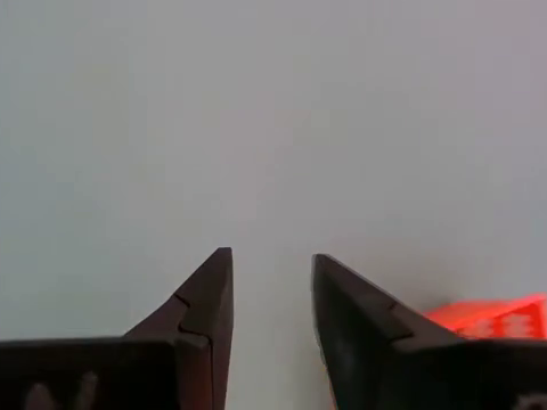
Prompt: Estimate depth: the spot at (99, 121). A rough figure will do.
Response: 20 cm

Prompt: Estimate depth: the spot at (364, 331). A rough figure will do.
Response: 8 cm

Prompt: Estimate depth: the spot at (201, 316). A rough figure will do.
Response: 6 cm

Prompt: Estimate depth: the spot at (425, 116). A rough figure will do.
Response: 31 cm

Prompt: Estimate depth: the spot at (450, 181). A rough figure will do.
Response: 32 cm

